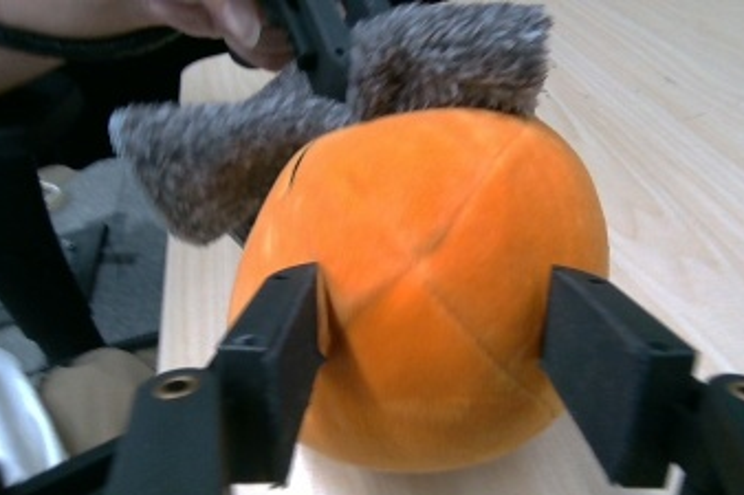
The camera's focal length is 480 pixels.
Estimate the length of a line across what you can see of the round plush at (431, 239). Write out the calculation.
Physical span ≈ 9.1 cm
Edges: (358, 463), (475, 110)
Span in the image = sqrt((475 - 358)^2 + (463 - 110)^2) = 372 px
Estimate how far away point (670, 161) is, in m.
0.270
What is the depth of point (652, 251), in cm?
22.9
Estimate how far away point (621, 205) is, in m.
0.252
